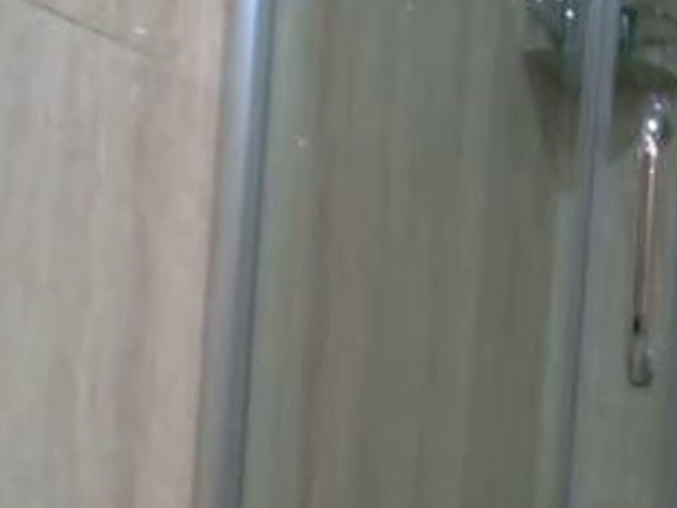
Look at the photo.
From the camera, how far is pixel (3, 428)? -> 23.3 inches, roughly.
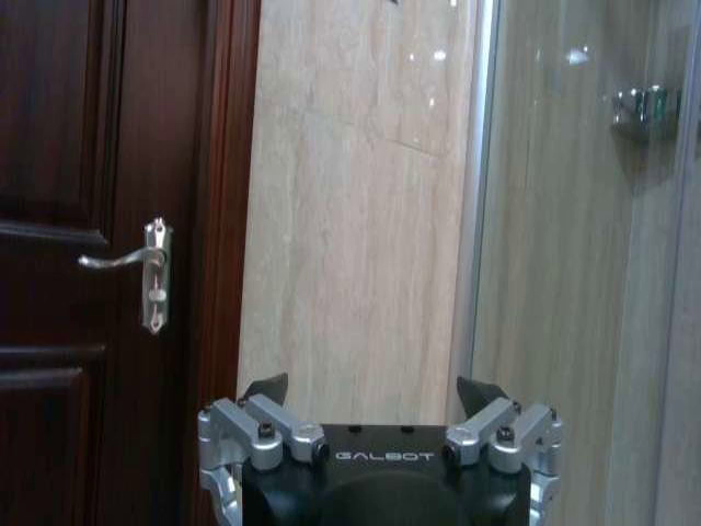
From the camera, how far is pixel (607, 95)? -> 24.3 inches, roughly.
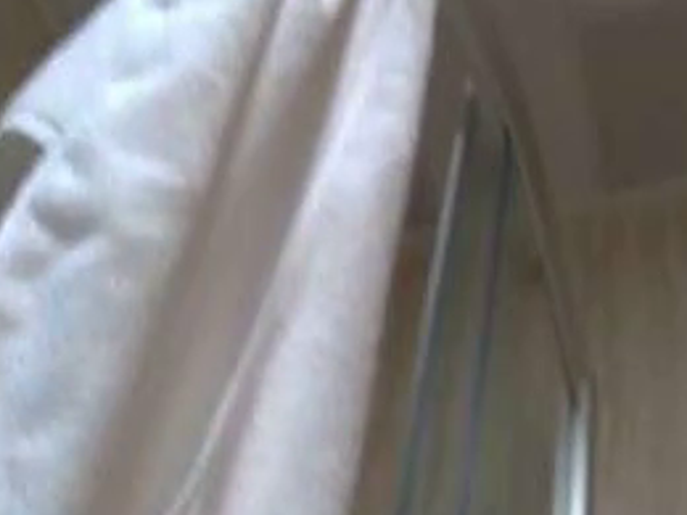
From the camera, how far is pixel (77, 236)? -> 17.7 inches, roughly.
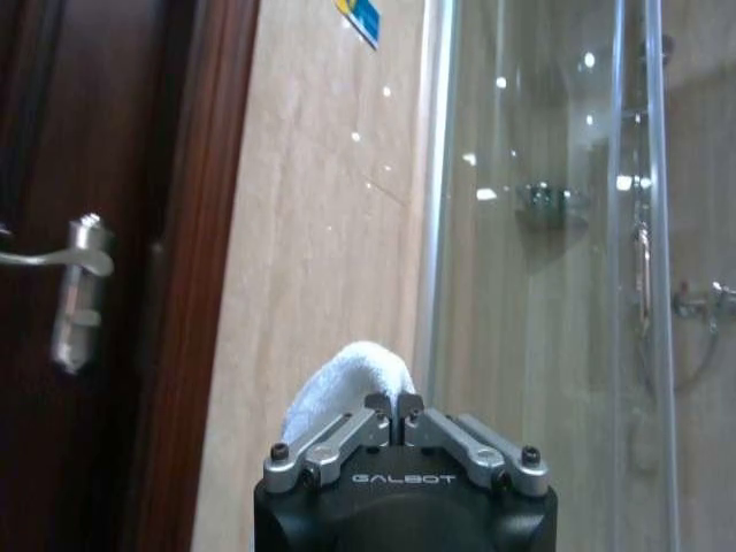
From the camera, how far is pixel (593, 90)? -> 29.2 inches, roughly.
